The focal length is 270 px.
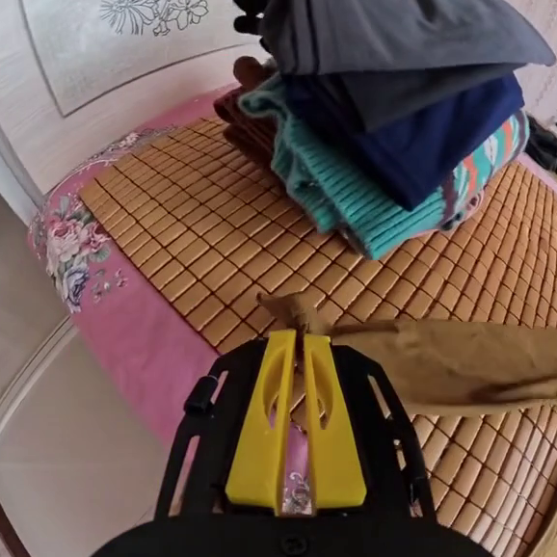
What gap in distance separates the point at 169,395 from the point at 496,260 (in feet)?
1.353

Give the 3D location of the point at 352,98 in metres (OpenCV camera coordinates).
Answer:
(0.046, -0.124, 0.161)

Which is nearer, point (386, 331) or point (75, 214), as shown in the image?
point (386, 331)

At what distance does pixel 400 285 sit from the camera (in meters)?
0.259

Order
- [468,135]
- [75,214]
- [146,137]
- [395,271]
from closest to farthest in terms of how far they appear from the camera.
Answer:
[468,135], [395,271], [75,214], [146,137]

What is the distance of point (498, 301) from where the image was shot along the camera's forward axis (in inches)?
9.99

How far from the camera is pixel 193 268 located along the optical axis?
27.0 centimetres

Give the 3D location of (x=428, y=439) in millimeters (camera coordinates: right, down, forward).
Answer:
(125, 131, 176)

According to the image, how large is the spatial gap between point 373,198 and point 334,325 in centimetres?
11.3

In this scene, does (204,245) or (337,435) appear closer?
(337,435)

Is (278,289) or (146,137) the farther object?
(146,137)

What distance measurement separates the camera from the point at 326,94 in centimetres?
16.7

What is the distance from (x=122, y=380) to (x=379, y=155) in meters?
0.285

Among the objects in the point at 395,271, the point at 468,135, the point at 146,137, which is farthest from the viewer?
the point at 146,137

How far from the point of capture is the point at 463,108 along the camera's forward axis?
0.571 feet

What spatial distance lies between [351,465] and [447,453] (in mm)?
192

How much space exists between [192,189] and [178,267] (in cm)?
12.2

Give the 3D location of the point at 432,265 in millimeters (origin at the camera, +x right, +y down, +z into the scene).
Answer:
(171, -20, 276)

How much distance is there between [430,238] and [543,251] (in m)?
0.245

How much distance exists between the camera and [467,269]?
0.906 feet

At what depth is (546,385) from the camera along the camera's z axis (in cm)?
17.9

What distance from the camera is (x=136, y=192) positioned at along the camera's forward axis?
0.340 metres

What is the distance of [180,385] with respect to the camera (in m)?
0.211
